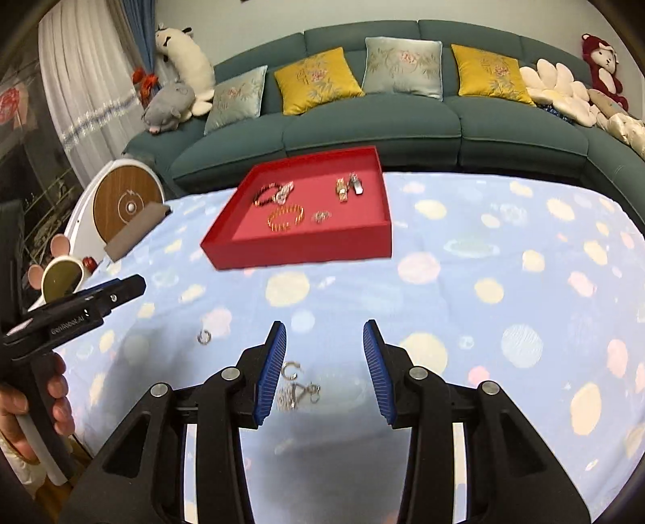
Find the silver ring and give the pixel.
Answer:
[204,337]

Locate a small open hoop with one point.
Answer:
(291, 370)

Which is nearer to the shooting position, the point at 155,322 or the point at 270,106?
the point at 155,322

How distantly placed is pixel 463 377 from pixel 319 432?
12.6 centimetres

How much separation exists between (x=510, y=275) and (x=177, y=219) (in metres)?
0.609

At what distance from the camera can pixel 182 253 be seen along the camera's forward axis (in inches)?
15.28

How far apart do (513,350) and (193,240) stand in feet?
1.613

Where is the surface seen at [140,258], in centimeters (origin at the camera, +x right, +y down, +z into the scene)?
(-38.0, -0.7, 41.8)

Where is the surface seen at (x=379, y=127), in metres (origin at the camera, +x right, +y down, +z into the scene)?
(0.206, -0.492, 0.799)

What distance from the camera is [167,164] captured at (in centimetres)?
111.7

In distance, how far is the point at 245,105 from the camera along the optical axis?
114.0 centimetres

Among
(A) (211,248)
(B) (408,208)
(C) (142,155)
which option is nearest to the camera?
(A) (211,248)

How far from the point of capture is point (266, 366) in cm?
8.3

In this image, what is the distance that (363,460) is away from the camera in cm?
14.1

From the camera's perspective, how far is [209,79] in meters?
1.315

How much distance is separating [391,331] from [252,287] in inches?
6.75

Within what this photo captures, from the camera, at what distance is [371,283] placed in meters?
0.261

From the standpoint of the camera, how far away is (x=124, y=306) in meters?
0.324

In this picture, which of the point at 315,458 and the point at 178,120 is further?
the point at 178,120
